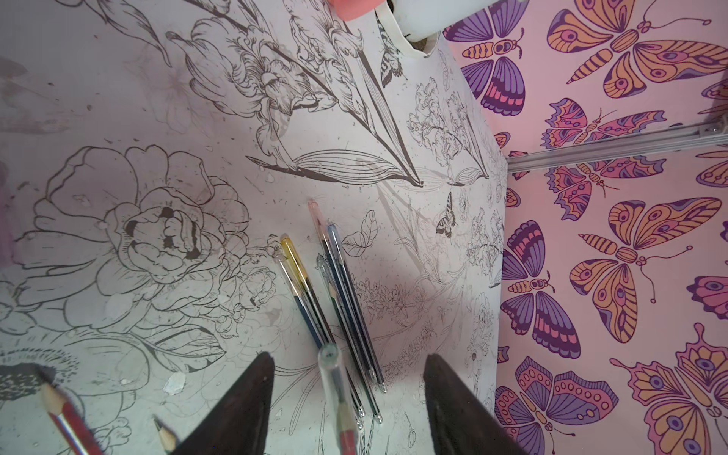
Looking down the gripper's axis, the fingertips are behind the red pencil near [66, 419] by 0.8 centimeters.
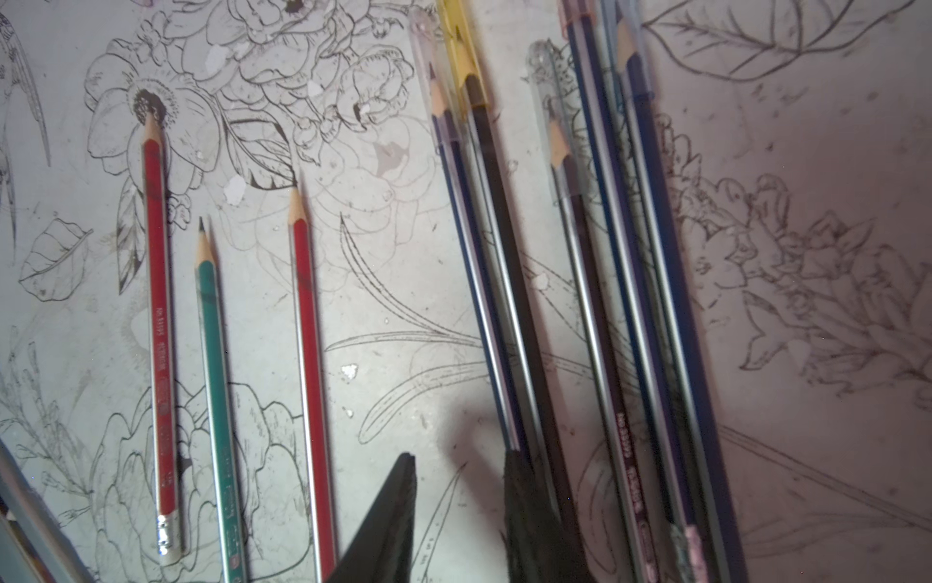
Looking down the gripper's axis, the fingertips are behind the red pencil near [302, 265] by 5.0 centimeters.
